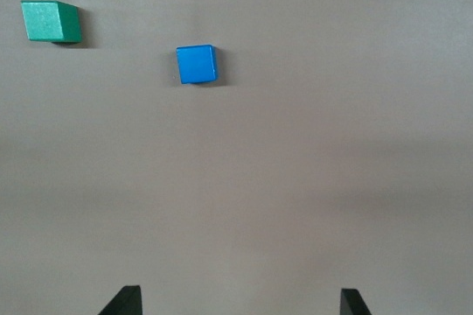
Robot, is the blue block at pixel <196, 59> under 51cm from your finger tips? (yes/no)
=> yes
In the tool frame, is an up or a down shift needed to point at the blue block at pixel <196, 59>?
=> up
